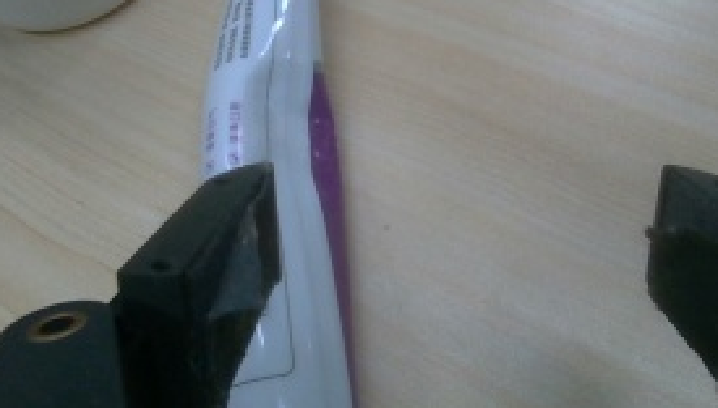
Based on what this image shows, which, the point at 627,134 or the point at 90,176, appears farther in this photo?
the point at 90,176

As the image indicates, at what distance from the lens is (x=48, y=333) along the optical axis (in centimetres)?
6.8

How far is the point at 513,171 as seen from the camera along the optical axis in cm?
15.8

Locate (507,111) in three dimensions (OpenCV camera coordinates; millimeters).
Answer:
(46, -28, 169)

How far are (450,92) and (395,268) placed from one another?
61 millimetres

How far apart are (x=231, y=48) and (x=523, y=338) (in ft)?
0.352

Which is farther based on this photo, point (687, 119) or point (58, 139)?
point (58, 139)

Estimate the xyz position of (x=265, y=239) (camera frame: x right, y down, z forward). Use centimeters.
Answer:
(-1.4, 0.5, 9.1)

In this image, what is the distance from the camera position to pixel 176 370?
70 millimetres

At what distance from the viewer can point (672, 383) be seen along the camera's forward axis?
0.408 feet

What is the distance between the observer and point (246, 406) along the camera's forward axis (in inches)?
4.36

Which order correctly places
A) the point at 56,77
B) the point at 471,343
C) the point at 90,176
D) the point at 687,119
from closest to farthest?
the point at 471,343
the point at 687,119
the point at 90,176
the point at 56,77

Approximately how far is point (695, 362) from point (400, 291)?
0.232ft

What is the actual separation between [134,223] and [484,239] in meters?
0.099

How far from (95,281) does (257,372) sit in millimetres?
72

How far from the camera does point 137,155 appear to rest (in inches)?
7.18

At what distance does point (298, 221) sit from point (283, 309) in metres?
0.022

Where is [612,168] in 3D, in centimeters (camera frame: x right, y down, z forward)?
(7.1, -1.0, 15.4)

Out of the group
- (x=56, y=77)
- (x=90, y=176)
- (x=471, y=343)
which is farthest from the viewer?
(x=56, y=77)

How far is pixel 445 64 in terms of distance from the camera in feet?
0.598

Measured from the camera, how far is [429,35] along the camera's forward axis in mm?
190

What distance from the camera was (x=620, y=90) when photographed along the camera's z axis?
0.166m
